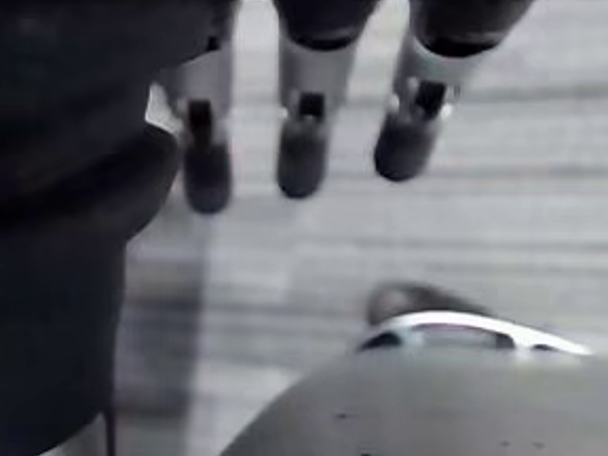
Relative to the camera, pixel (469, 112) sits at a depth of 59.3 cm.
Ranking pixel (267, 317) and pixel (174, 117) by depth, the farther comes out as pixel (267, 317).
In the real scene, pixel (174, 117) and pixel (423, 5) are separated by 5.9 cm, point to point.
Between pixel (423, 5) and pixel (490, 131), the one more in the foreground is pixel (423, 5).
